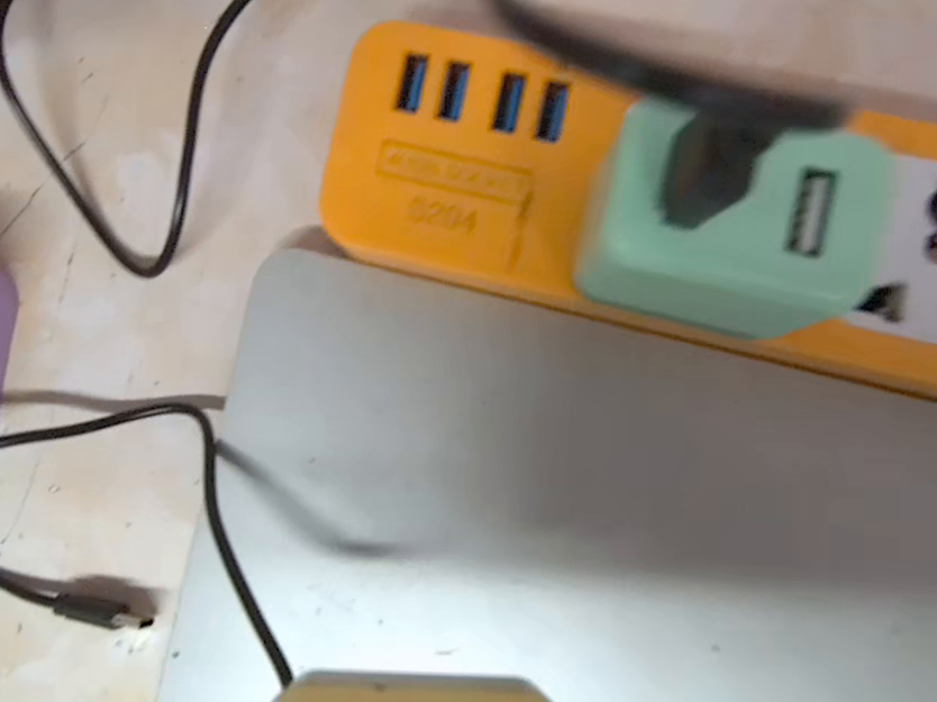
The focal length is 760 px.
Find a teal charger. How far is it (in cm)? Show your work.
Location: (774, 264)
Opposite edges: (592, 193), (880, 252)
Apparent span = √((880 - 592)² + (252 - 193)²) = 294 px
Actual span ≈ 4.3 cm
Depth = focal length × actual span / apparent span = 760 × 4.3 / 294 = 11.1 cm
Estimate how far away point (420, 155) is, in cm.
16.9
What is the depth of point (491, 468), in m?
0.18
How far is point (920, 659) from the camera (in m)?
0.16
